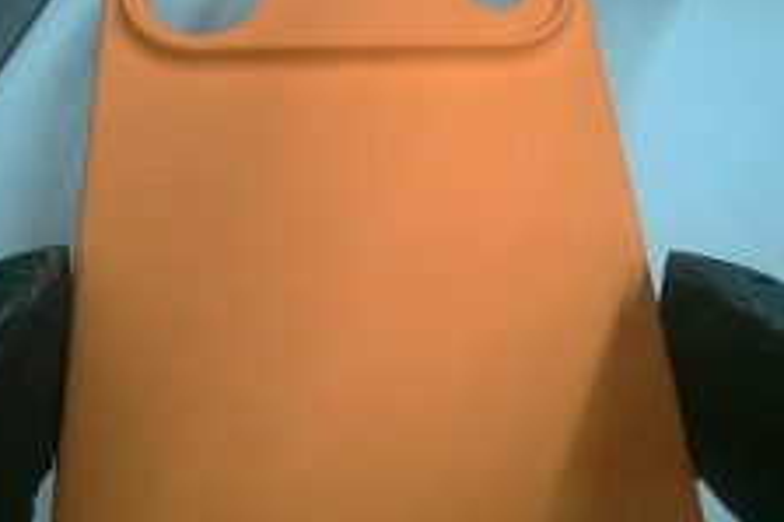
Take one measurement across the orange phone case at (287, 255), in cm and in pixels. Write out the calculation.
Actual span ≈ 6.5 cm
Edges: (82, 255), (642, 255)
Apparent span = 642 - 82 = 560 px
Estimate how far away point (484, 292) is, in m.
0.086
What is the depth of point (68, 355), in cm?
8.4
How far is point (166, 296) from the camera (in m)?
0.085
